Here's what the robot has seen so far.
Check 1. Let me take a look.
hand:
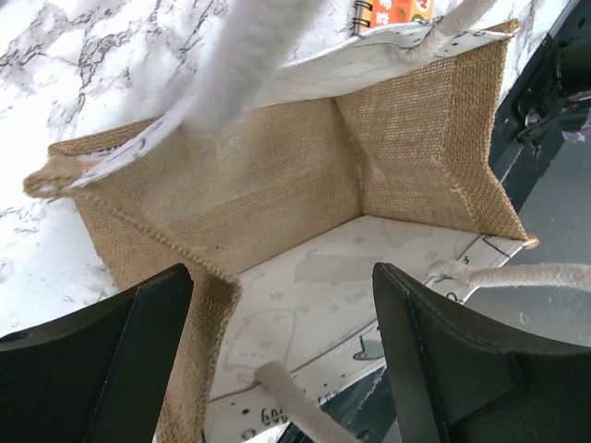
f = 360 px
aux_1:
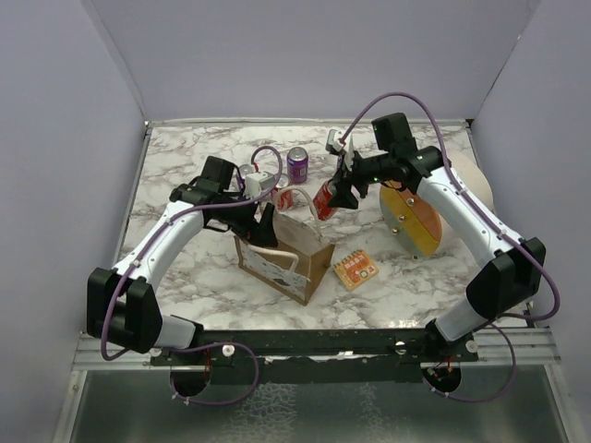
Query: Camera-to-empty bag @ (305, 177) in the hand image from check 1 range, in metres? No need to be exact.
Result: about 0.31 metres
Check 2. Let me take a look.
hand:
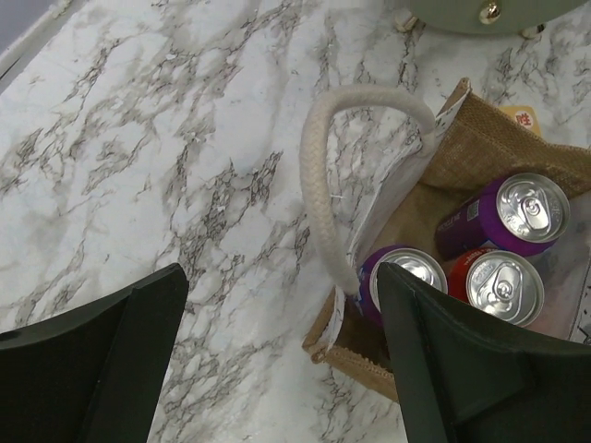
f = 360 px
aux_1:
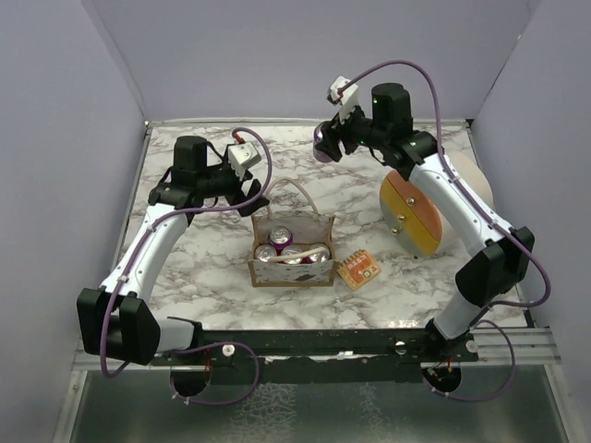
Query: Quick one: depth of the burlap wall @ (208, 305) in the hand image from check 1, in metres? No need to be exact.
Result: about 0.14 metres
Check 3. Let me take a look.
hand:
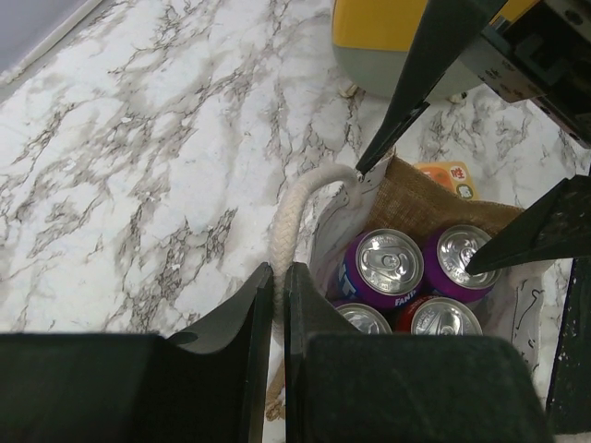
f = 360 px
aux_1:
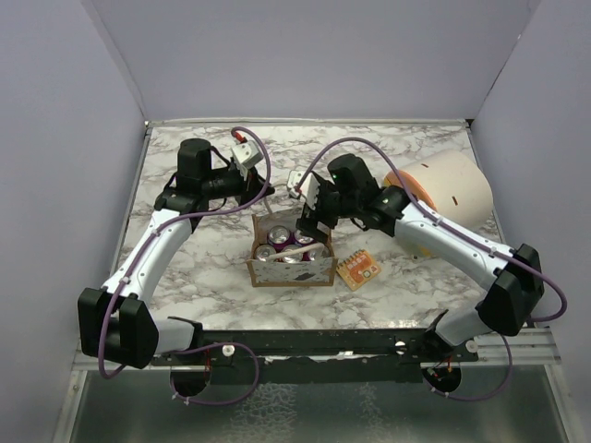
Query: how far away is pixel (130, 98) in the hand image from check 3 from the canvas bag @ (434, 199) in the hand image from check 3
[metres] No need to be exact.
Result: about 0.39 metres
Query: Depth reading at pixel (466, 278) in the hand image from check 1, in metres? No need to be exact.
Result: about 0.19 metres
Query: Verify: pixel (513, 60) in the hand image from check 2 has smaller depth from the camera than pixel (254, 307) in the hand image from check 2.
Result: nope
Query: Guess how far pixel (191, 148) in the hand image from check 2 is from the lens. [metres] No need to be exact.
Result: about 0.40 metres
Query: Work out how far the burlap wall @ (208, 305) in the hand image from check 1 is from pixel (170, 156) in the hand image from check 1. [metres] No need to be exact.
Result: about 0.15 metres
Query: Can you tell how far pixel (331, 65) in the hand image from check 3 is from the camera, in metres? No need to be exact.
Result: about 0.51 metres
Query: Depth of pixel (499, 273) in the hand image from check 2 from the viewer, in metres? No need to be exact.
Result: about 0.25 metres
